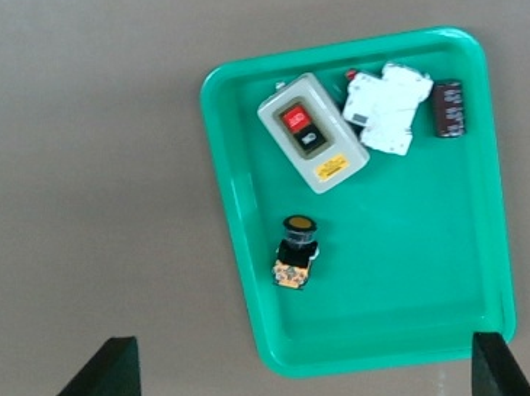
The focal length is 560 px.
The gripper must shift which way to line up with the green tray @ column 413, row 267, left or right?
Confirmed: right.

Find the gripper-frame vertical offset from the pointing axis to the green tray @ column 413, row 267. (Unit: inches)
Shift 4.4 inches down.

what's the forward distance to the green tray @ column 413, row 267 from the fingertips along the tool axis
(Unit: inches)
15.9 inches ahead.

